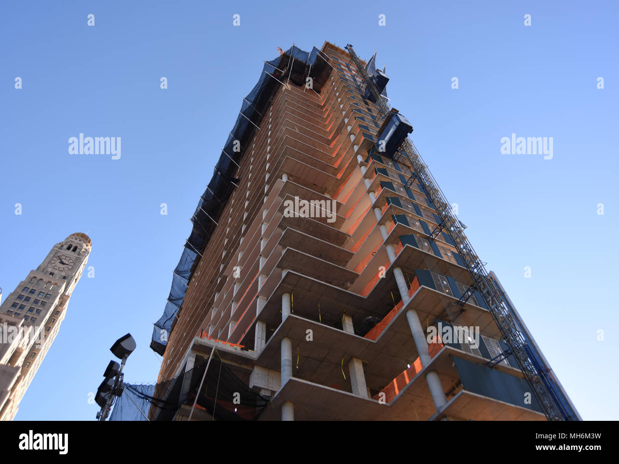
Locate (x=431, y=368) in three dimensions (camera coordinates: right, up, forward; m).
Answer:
(4.79, -5.35, 17.39)

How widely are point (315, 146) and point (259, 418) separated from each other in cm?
2549

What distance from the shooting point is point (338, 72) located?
49495mm

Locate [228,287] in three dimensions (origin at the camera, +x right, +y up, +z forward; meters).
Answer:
(-6.17, -4.26, 33.98)

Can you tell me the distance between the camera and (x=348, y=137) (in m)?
36.4

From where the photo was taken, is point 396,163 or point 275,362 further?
point 396,163

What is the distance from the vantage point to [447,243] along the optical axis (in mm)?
25148

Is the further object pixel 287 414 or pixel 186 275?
pixel 186 275

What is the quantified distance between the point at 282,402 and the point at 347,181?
19.5 m

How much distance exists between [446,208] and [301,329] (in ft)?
45.4

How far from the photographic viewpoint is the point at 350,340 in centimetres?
2062

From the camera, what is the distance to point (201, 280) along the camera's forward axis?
46168mm

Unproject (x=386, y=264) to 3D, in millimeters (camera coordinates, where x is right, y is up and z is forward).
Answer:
(4097, -1705, 23715)

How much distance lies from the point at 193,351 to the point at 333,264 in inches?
336

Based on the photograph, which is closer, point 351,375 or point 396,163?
point 351,375

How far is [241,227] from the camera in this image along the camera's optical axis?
39631mm

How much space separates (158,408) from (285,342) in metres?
5.97

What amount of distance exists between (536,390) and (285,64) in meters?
48.7

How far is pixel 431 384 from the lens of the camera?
17.1 m

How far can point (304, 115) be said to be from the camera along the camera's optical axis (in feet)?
145

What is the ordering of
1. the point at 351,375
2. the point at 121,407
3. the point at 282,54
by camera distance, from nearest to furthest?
the point at 121,407 < the point at 351,375 < the point at 282,54

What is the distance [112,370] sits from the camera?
1051cm
